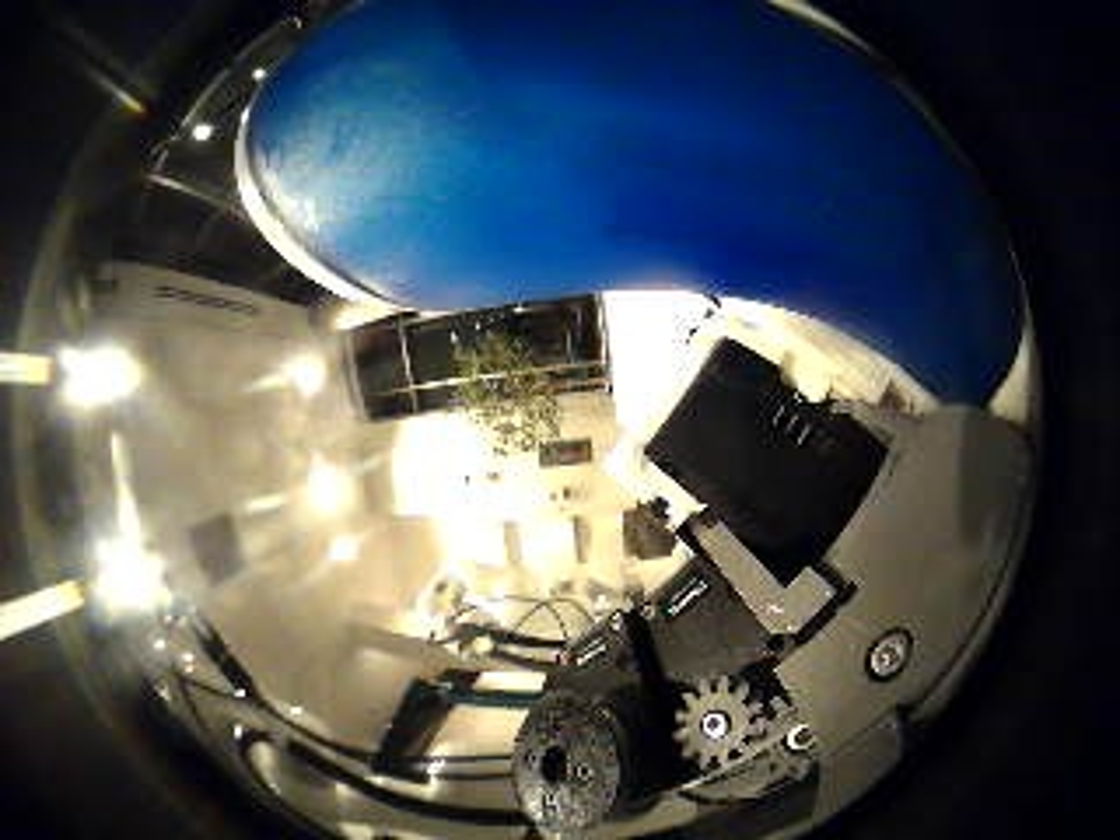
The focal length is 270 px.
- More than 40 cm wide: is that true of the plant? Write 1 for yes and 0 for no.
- 1
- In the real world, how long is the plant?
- Probably 116 cm.
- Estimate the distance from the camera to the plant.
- It's roughly 248 cm from the lens.
